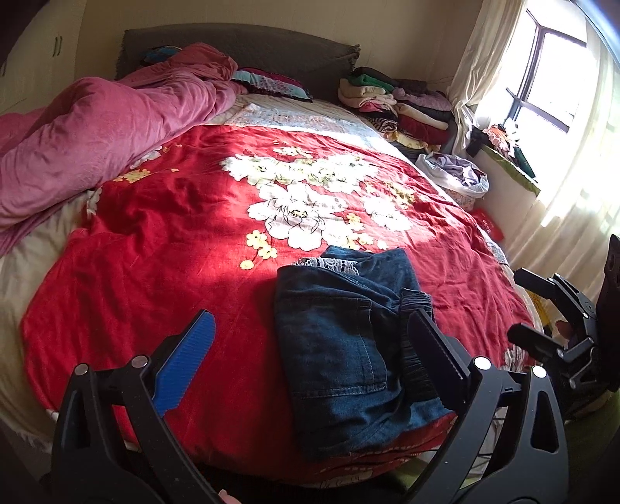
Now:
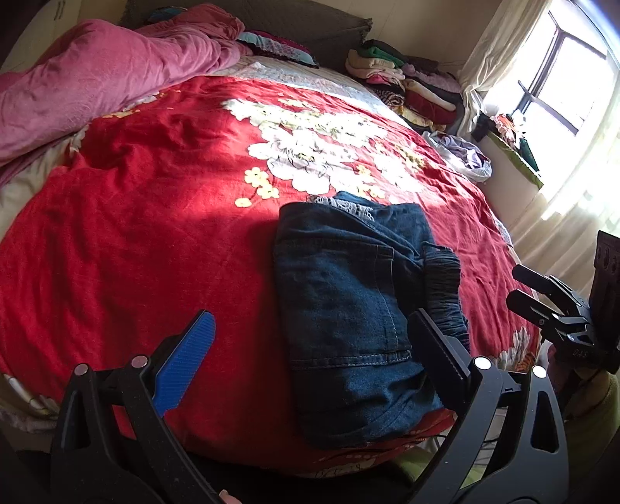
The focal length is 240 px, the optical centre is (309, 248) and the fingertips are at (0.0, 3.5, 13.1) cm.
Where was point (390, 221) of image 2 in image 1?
[374, 270]
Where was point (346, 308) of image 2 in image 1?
[331, 352]
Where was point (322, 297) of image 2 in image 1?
[312, 345]
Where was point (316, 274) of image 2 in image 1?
[307, 327]
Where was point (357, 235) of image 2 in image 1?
[341, 291]
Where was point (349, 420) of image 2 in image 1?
[335, 436]
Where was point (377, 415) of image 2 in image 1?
[357, 432]
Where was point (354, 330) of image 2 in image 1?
[337, 370]
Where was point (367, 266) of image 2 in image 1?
[349, 317]
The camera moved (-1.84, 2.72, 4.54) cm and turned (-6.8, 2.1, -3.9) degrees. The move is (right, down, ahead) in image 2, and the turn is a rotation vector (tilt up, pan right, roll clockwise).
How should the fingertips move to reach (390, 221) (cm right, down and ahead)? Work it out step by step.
In image 1: (374, 270)
Lens distortion: too large to triangulate
Depth ≈ 24.4 cm
Right of the camera ≈ 8.7 cm
Down from the camera ≈ -2.8 cm
From the fingertips = (right, down, depth) − fingertips = (8.7, -2.8, 24.4) − (0.0, 3.5, 13.1) = (8.7, -6.3, 11.3) cm
Between the fingers? no
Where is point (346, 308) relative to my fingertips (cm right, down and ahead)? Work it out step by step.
In image 1: (331, 352)
Lens distortion: small
Corrected for the turn = (331, 352) rotated by (6.8, -2.1, 3.9) degrees = (316, 320)
Disparity in x = 316 − 346 = -30 px
Pixels from centre = 316 − 309 = 7 px
Depth = (focal length × move right − pixels from centre × move ahead) ÷ disparity = (240 × (-1.84) − 7 × 4.54) ÷ (-30) = (-441.6 − 31.78) ÷ (-30) = -473.38 ÷ (-30) = 15.8 cm
Right of the camera ≈ 2.5 cm
Down from the camera ≈ 4.1 cm
From the fingertips = (right, down, depth) − fingertips = (2.5, 4.1, 15.8) − (0.0, 3.5, 13.1) = (2.5, 0.6, 2.7) cm
Between the fingers? no
